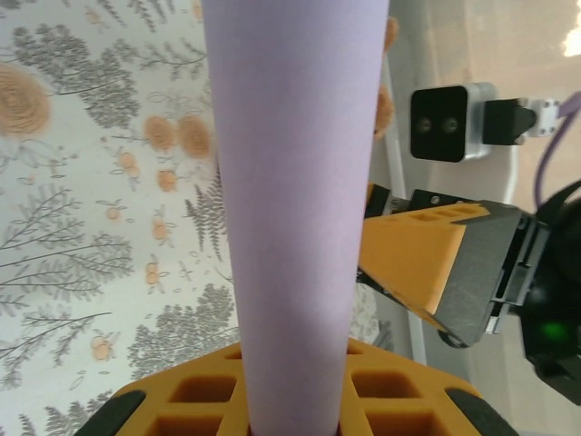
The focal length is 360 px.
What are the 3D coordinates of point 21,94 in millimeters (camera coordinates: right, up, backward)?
(-157, 74, -210)

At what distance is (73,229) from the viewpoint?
0.23 m

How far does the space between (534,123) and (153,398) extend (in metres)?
0.22

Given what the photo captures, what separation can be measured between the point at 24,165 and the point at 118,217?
67 mm

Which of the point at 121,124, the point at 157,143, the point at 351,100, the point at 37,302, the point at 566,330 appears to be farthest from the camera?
the point at 157,143

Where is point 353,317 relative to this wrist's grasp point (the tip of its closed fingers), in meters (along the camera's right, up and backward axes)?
(0.119, -0.145, -0.552)

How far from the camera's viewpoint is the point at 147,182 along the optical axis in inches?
11.10

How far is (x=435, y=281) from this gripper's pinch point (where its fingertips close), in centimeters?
6.5

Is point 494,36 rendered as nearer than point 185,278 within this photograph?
No

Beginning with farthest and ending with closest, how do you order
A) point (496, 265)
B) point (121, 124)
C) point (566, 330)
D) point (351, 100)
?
point (121, 124), point (566, 330), point (496, 265), point (351, 100)

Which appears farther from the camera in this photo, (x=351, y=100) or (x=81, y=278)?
(x=81, y=278)

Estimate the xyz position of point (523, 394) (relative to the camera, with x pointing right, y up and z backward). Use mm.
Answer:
(485, -362, -726)

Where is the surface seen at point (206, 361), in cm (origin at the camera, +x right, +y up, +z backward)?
(-1.7, -3.0, -7.5)

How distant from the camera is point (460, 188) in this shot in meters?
0.21

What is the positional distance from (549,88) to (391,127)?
294 millimetres

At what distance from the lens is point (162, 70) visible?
305 millimetres

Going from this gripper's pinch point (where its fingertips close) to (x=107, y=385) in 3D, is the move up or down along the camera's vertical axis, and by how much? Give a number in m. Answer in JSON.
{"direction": "down", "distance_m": 0.078}

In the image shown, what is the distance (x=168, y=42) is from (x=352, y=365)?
1.075 feet

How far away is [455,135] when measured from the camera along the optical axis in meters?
0.19

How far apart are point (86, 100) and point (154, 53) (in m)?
0.09

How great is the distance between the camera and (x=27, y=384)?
0.20 meters

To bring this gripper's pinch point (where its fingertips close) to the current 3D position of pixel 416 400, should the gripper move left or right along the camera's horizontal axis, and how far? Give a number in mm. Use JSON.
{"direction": "right", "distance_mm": 20}

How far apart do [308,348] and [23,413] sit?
0.23m

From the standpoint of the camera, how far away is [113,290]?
9.80 inches

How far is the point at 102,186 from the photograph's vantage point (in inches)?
9.79

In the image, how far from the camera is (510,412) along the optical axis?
2.429 ft

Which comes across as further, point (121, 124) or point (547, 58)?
point (547, 58)
